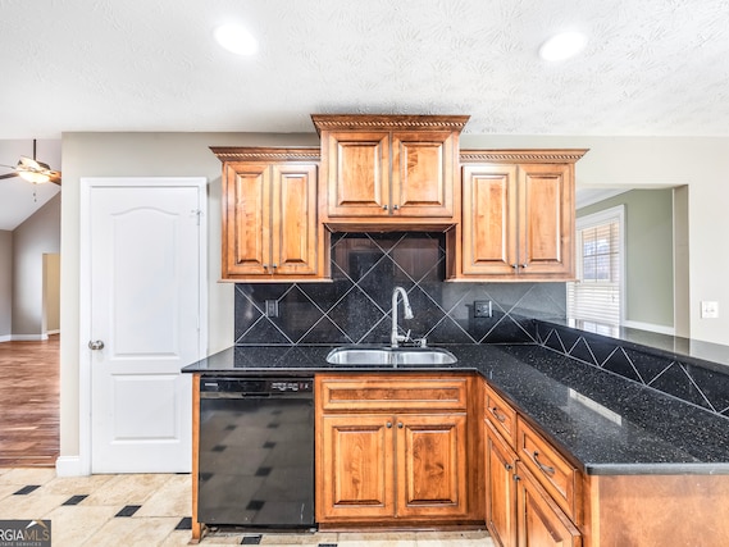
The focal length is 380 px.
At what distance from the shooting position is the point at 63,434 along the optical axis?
8.91 ft

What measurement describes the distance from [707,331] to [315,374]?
2760mm

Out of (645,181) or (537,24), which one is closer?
(537,24)

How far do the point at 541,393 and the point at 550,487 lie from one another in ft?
1.30

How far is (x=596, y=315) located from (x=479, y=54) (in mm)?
4349

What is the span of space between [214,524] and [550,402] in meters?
1.81

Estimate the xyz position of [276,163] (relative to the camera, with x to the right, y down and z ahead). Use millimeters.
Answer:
(-530, -666, 2330)

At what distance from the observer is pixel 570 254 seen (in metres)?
2.32

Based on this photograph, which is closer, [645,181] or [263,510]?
[263,510]

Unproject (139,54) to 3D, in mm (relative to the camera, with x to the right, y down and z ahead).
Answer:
(-1060, -1033, 1845)

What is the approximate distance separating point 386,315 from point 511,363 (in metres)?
0.91

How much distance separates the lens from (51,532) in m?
2.11

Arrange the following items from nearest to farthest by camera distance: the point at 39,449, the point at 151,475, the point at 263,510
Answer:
1. the point at 263,510
2. the point at 151,475
3. the point at 39,449

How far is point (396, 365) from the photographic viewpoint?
204 centimetres

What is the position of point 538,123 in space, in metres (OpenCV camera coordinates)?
(1.17, -1.01, 2.52)

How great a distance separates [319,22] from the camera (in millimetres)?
1594

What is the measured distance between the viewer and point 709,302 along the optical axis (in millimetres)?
2607

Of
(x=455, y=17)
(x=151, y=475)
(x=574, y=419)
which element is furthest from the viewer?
(x=151, y=475)

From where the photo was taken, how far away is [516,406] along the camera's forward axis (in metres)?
1.43

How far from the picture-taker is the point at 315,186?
233 centimetres

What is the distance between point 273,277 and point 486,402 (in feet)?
4.56

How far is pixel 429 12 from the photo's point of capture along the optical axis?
1.51 meters

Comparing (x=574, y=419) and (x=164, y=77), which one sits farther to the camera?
(x=164, y=77)
